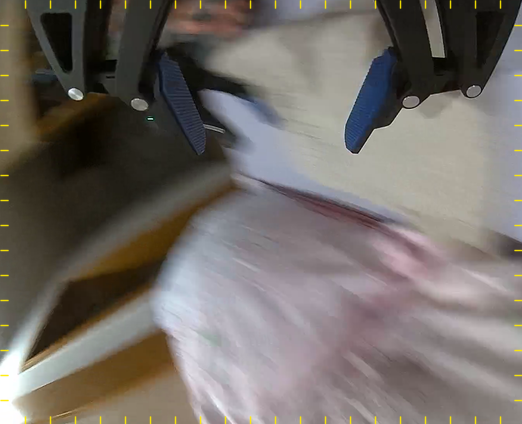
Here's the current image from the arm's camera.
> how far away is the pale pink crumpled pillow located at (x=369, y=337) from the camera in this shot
19.7 centimeters
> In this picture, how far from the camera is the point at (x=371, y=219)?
27.4 centimeters
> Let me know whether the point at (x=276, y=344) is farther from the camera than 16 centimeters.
yes
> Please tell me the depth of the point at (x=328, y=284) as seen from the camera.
23.1 centimeters
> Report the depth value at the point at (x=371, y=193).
24.4 centimeters
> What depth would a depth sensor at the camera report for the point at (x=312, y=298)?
22.8 centimeters
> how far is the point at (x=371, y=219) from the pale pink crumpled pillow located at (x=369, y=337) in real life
14.2 centimeters
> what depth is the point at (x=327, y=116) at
24.0 centimeters
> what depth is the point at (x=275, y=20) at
20.5 centimeters
